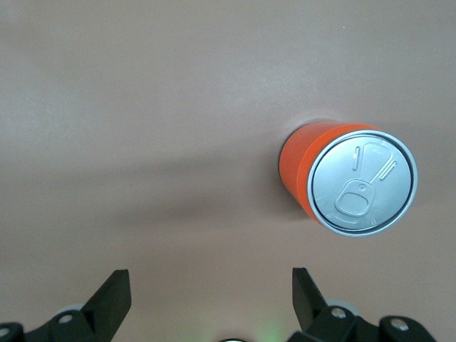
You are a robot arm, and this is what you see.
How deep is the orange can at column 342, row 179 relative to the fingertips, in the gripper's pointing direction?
254 millimetres.

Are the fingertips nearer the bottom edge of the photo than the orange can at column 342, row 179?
Yes.

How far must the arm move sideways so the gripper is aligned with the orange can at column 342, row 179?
Right 183 millimetres.

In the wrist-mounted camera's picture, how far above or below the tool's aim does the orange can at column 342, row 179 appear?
Up 20 millimetres.

